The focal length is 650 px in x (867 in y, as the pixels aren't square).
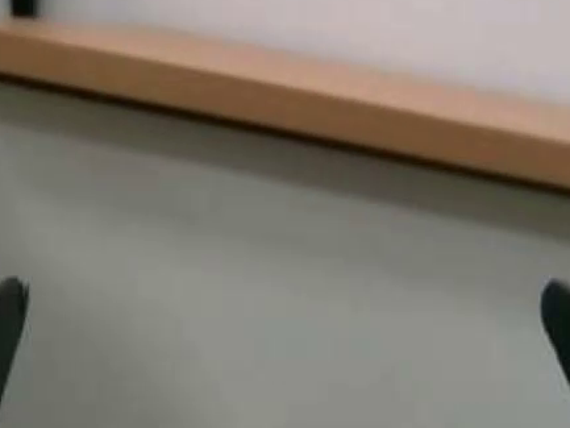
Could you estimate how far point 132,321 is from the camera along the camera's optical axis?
266 millimetres

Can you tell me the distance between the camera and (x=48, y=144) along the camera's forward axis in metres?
0.25

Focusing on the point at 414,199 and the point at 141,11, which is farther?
the point at 141,11

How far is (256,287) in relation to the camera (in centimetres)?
25.9

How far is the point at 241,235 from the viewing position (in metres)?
0.26

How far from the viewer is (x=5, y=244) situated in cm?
26.4

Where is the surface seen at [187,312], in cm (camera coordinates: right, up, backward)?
(-4.1, -3.0, -26.3)

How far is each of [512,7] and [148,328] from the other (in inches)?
16.07

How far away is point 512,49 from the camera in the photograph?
1.831ft

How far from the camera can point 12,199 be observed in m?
0.26

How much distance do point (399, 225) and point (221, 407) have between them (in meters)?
0.09

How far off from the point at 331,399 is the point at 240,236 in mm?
64

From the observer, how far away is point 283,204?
0.25m

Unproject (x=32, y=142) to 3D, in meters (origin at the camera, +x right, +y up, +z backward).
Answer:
(-0.103, 0.022, -0.255)

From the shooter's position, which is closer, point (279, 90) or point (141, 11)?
point (279, 90)

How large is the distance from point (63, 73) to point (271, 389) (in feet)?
0.41

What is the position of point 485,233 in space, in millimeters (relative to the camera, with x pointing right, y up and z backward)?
(74, -6, -249)

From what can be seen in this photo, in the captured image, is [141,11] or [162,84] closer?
[162,84]

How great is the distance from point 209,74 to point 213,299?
2.71 inches

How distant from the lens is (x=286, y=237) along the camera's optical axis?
254mm

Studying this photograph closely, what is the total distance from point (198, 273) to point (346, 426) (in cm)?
7.9
